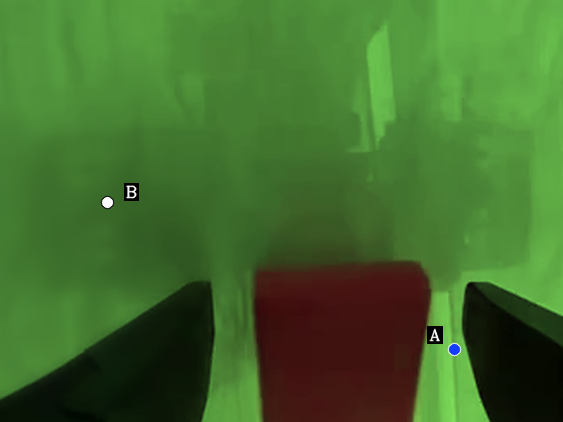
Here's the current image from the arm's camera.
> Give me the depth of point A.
0.127 metres.
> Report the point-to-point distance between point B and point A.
0.083 metres.
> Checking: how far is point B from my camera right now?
0.116 metres.
